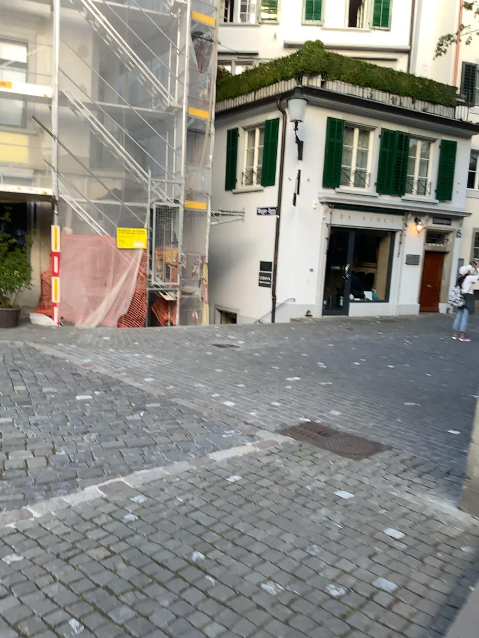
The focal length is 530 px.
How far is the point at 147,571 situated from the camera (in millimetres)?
2609

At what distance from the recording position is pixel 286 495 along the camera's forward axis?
3561 millimetres

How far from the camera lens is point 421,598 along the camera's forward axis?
2475 millimetres

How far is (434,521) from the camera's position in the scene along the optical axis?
3.28 meters

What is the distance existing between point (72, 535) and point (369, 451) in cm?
251

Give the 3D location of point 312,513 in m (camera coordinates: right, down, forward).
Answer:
(0.46, 1.25, 3.32)

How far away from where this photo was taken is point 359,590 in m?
2.51

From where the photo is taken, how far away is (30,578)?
8.15 feet

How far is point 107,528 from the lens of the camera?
3.01m

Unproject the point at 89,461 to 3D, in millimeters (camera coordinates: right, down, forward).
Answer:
(-1106, 1109, 3967)

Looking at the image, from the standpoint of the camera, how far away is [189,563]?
2697mm

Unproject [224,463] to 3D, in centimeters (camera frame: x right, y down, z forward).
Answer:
(-11, 116, 409)

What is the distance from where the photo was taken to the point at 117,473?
3.79 meters

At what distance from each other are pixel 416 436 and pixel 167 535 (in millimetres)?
2695
